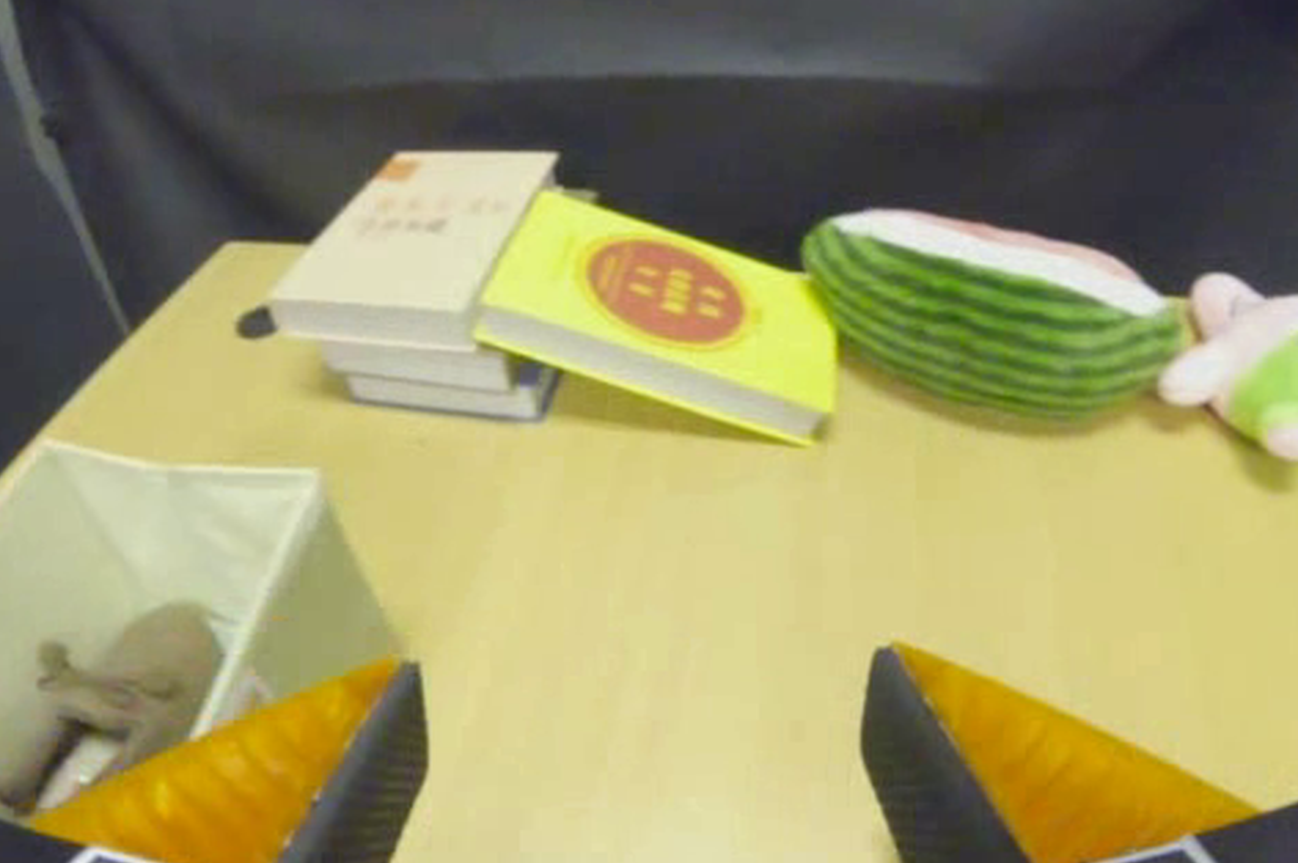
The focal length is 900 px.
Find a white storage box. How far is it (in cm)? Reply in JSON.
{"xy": [100, 628], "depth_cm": 45.7}
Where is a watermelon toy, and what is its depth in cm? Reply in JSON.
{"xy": [994, 309], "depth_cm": 60.3}
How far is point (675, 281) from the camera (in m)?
0.716
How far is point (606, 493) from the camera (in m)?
0.629
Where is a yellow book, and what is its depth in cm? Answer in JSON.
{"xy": [664, 317], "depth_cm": 67.1}
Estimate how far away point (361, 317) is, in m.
0.653
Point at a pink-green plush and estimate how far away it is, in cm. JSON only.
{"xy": [1291, 366], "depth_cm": 55.0}
